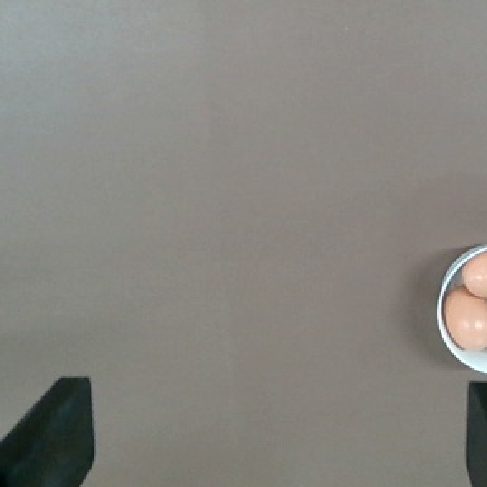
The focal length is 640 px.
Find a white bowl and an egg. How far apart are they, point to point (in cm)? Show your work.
White bowl: at (486, 362), depth ≈ 55.5 cm
Egg: at (468, 316), depth ≈ 54.6 cm
Gap across the image ≈ 4.6 cm
Depth gap = 55.5 - 54.6 = 0.9 cm
Total distance = √(gap across the image² + depth gap²) = √(4.6² + 0.9²) = 4.7 cm
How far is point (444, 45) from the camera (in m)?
0.563
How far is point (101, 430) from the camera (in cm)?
60.5
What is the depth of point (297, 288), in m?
0.589
